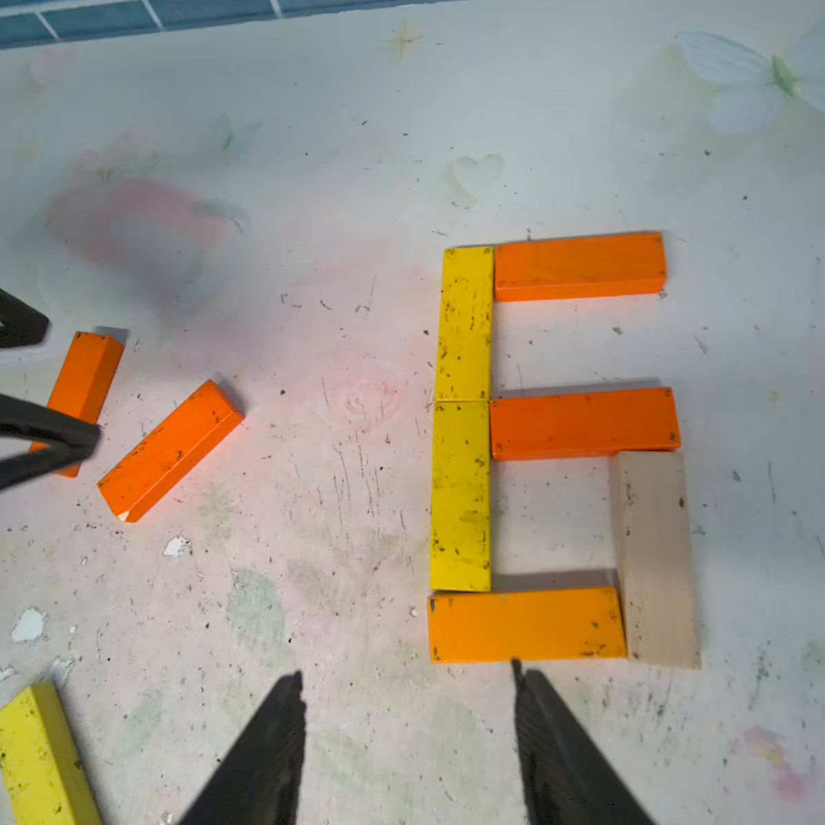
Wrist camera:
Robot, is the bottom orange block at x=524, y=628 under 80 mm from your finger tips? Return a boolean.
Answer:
False
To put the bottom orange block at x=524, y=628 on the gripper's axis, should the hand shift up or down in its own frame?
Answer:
Down.
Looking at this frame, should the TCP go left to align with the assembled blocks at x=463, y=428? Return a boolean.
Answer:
False
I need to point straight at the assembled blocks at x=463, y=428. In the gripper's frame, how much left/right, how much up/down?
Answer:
3.4 cm to the right / 2.3 cm down.
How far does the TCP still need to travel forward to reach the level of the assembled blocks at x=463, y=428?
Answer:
15.7 cm.
